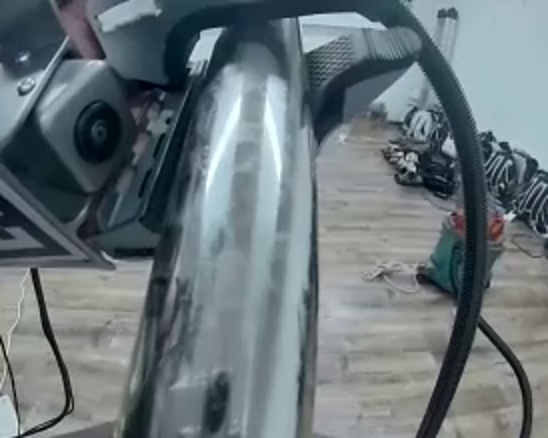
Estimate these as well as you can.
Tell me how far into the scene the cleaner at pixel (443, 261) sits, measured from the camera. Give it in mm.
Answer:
1482mm
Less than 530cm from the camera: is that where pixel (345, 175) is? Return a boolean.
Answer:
true
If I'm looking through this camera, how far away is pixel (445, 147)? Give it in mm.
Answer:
3659mm
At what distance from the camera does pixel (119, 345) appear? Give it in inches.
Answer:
40.6in
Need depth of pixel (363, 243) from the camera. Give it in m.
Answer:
1.872m
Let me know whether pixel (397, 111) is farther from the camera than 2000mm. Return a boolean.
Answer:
true
